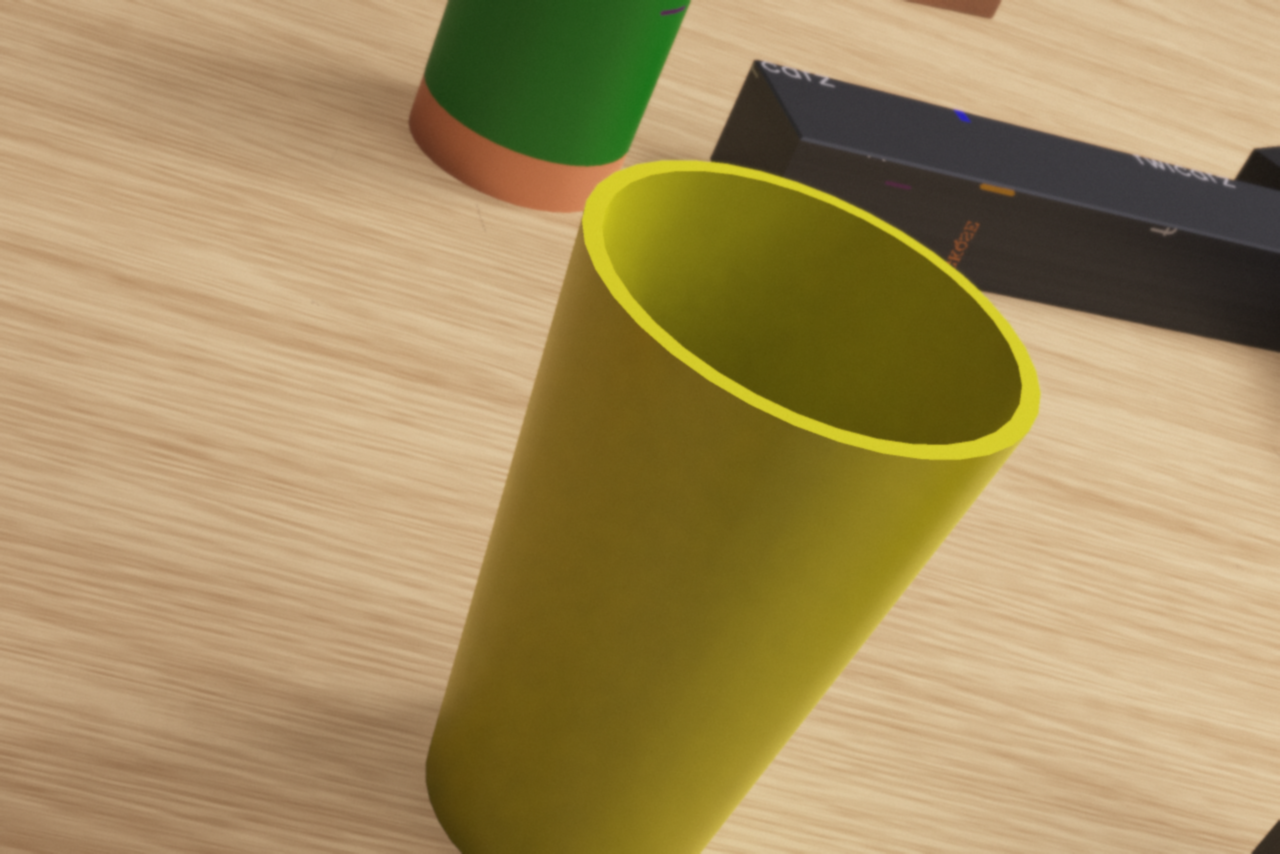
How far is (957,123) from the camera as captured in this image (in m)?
0.559

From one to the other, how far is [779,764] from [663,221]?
0.394ft

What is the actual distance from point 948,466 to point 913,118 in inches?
12.66

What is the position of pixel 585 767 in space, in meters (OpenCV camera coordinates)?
(-0.008, 0.053, 0.283)

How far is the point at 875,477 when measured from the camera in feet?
0.795

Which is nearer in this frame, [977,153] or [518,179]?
[518,179]

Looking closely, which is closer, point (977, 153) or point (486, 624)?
point (486, 624)

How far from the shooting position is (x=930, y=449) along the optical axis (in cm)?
24.4

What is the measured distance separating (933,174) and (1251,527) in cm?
13.2

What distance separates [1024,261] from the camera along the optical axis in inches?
21.79

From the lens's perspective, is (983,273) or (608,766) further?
(983,273)

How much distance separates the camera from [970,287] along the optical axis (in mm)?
289

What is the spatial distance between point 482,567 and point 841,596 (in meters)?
0.064

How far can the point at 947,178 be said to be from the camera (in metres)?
0.527

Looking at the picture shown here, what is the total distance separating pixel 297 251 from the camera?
1.428 ft

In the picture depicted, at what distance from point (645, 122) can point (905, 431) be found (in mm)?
289

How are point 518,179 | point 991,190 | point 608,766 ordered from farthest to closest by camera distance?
point 991,190, point 518,179, point 608,766

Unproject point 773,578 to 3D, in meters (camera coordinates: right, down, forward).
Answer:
(0.018, 0.021, 0.254)

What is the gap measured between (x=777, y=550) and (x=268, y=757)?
0.351 feet

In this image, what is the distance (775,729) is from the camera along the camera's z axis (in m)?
0.283

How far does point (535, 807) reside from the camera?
0.957 ft

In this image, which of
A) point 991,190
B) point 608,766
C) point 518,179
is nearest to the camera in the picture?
point 608,766

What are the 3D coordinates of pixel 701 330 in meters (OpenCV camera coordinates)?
(0.010, -0.016, 0.305)
